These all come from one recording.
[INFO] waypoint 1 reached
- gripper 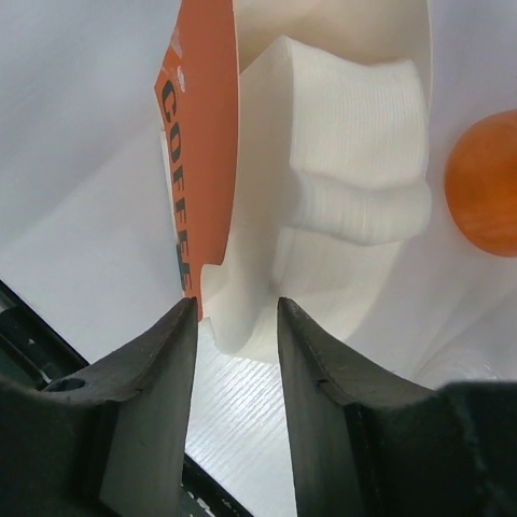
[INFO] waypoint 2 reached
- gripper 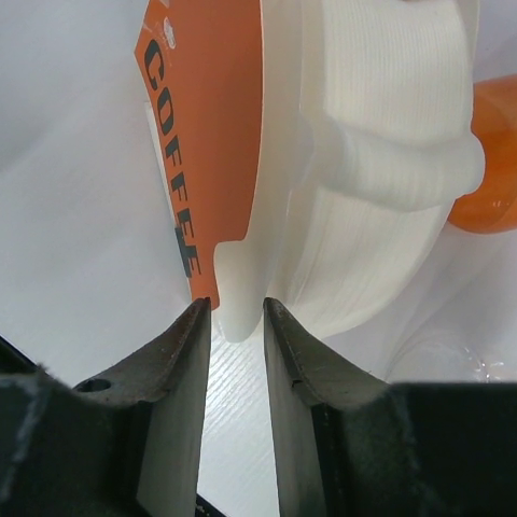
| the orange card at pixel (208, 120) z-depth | 0.14 meters |
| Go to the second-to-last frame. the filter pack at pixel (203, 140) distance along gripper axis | 0.04 meters |
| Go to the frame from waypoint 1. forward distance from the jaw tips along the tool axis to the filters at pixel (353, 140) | 0.03 meters |
